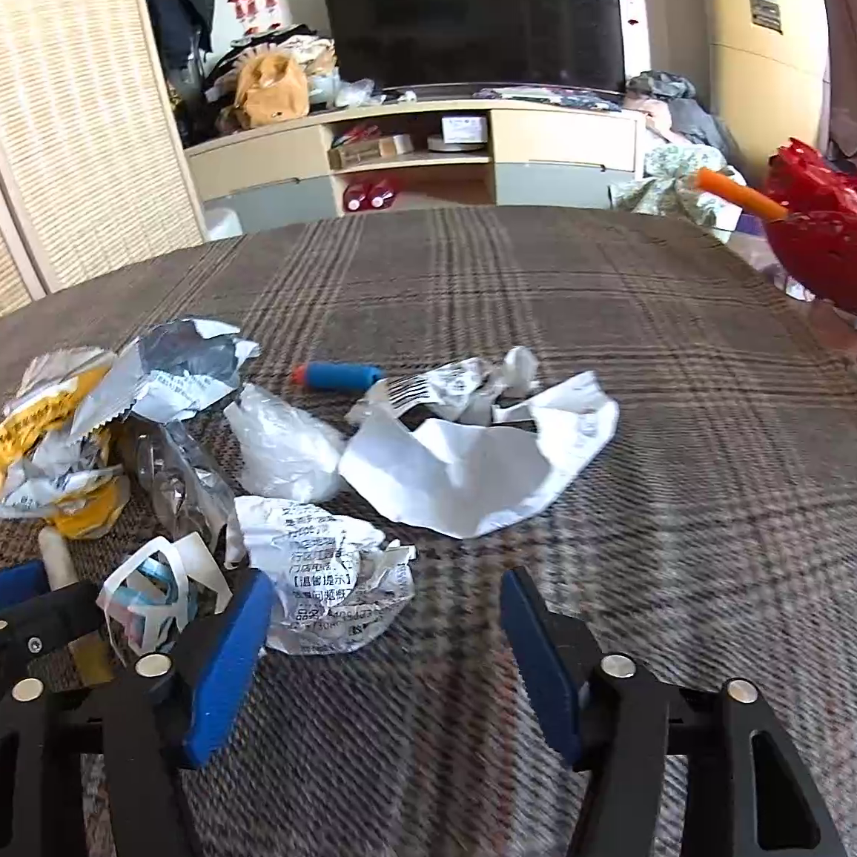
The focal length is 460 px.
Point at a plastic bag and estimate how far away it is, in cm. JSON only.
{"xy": [293, 450], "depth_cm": 13.9}
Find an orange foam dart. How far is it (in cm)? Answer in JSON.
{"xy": [722, 186], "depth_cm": 25.1}
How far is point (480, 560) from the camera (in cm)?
14.4
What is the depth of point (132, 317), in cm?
33.2
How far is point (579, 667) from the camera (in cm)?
7.1
